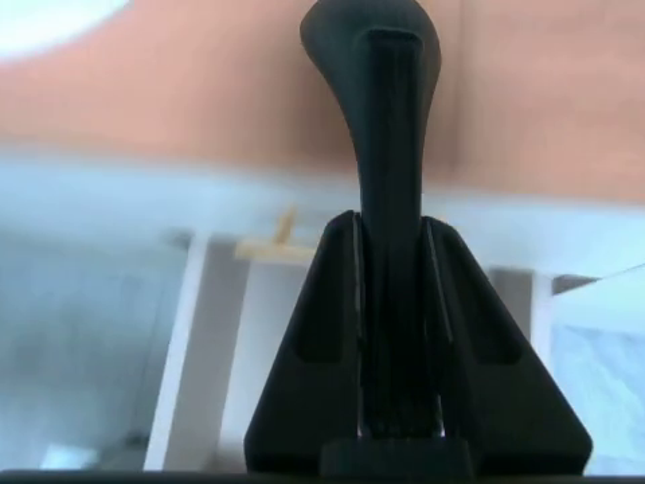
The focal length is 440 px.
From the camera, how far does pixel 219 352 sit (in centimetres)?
51.0

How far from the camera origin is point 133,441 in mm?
923

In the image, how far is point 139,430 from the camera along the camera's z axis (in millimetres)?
925

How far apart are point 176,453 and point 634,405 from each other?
808mm

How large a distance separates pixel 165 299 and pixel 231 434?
1.700 ft

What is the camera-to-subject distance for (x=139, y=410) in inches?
36.83

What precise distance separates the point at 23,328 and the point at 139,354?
11.26 inches

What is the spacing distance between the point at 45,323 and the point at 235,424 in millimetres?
704

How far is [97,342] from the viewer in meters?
0.991

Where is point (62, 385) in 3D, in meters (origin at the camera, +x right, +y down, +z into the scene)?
(-0.553, 0.307, 0.980)

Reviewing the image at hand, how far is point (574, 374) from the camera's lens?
0.801m

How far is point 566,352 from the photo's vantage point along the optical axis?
81.3cm

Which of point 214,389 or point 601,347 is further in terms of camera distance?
point 601,347

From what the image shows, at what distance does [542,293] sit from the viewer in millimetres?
396

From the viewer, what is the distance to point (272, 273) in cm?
56.8

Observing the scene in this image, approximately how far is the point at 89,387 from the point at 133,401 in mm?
107

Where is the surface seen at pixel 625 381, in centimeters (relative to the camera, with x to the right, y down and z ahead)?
(57.8, 26.6, 78.5)

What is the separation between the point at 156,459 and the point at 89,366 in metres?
0.660

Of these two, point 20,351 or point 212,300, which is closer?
point 212,300

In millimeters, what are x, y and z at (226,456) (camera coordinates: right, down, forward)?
(-113, 257, 532)
